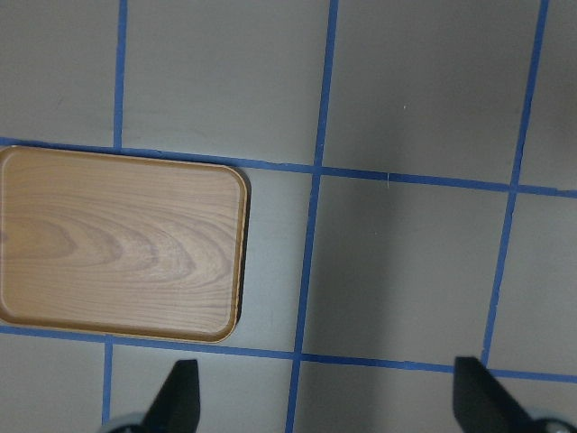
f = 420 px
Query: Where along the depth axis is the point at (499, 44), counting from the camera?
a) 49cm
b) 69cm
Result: a
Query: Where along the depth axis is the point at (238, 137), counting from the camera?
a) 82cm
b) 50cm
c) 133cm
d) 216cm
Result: b
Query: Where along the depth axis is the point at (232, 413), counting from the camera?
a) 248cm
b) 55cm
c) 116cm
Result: b
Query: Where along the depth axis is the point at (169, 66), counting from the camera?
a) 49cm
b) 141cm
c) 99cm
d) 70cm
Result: a
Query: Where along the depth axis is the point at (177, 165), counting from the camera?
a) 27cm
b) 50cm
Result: b
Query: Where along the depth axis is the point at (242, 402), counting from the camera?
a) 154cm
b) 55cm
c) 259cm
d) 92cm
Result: b
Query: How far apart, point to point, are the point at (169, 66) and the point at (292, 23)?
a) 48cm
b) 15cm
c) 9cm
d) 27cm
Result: b
